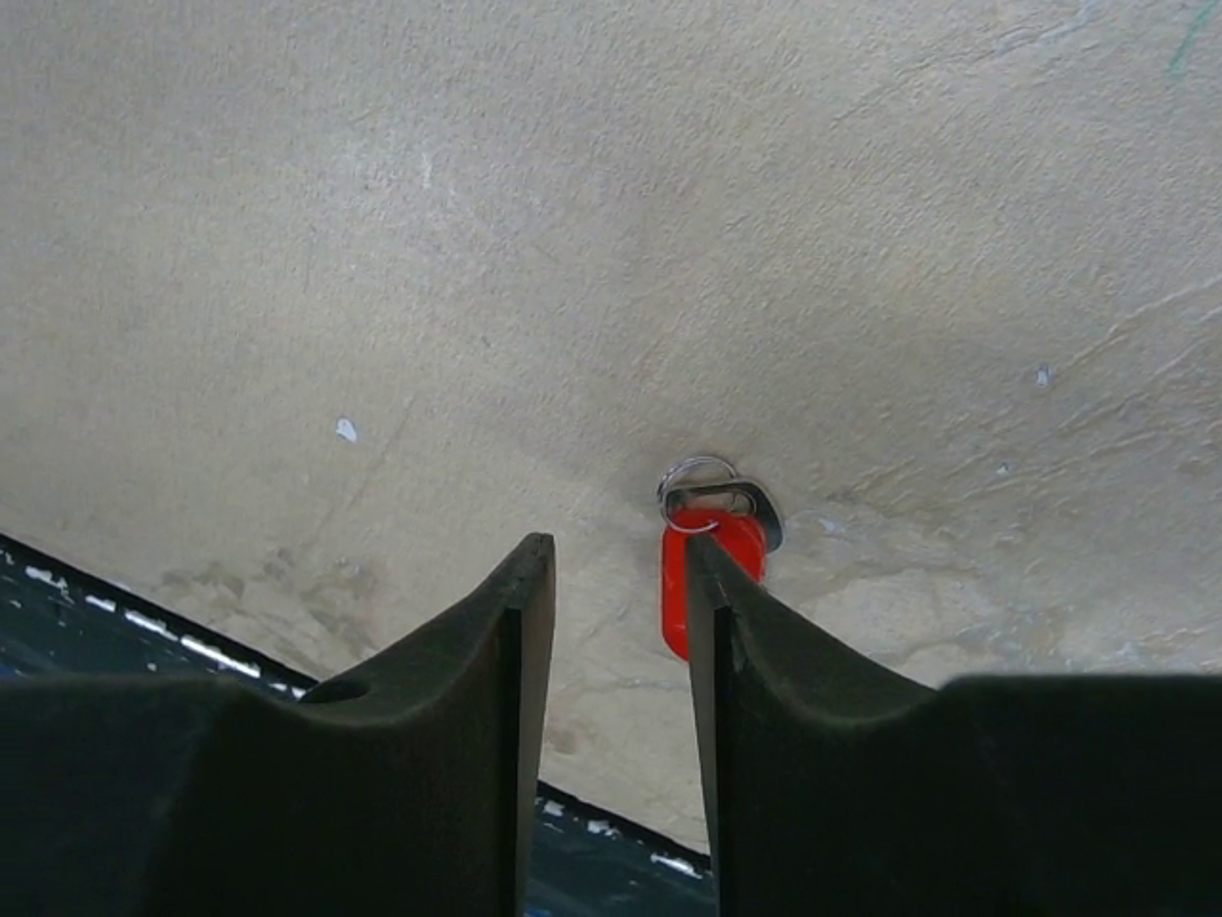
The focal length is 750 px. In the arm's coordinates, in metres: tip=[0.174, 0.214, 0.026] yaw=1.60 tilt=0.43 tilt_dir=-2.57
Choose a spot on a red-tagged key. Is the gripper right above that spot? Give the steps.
Red-tagged key: pixel (736, 533)
Spot straight below the gripper: (637, 498)
Gap right in the picture: about 0.022 m
Gap up in the picture: about -0.003 m
Picture right, in the arm's axes = (cos(yaw), sin(yaw)) = (cos(1.60), sin(1.60)) = (-0.029, 1.000)
Picture up, in the arm's axes = (-sin(yaw), cos(yaw)) = (-1.000, -0.029)
Move = gap right * picture right + gap up * picture up = 0.022 * (-0.029, 1.000) + (-0.003) * (-1.000, -0.029) = (0.002, 0.022) m
New position = tip + move = (0.174, 0.214) + (0.002, 0.022) = (0.176, 0.236) m
Distance to move = sqrt(0.002^2 + 0.022^2) = 0.022 m
Lined up (within 0.02 m)? 0.022 >= 0.02, so no
